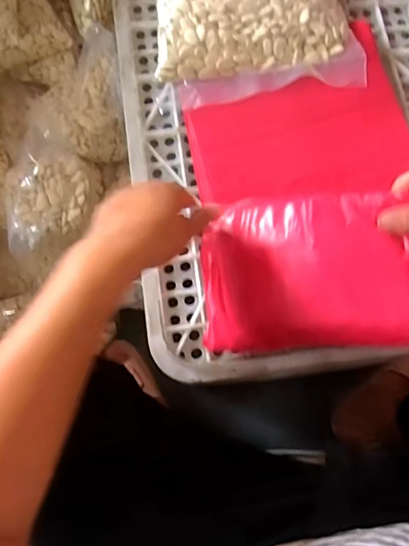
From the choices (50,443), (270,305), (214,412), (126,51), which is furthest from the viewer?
(214,412)

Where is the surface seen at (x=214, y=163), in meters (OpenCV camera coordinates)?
(0.011, -0.128, 0.521)

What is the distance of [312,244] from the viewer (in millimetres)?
406

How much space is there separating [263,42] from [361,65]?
0.391 ft

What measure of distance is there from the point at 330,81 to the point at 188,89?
6.45 inches

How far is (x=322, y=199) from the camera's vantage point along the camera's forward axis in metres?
0.425

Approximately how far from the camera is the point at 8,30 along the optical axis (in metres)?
0.600

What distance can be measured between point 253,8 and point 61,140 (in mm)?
305

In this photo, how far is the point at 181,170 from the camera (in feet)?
1.768

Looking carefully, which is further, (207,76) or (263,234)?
(207,76)

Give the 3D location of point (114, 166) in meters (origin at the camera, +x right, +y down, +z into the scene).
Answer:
(-0.138, -0.162, 0.682)

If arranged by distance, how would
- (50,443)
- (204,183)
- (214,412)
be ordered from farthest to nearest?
(214,412)
(204,183)
(50,443)

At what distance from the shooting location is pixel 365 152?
20.77 inches

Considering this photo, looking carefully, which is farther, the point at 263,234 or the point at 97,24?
the point at 97,24

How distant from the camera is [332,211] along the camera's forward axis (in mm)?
410

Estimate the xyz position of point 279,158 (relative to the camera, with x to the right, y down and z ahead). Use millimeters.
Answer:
(90, -135, 534)

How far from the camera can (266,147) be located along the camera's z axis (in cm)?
53.0

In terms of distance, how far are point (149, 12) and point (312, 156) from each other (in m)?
0.295

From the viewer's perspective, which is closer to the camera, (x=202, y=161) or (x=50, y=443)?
(x=50, y=443)

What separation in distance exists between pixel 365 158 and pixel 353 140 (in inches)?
0.99

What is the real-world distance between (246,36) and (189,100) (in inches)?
4.18

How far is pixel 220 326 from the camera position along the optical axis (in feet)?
1.481

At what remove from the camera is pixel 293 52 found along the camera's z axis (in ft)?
1.796
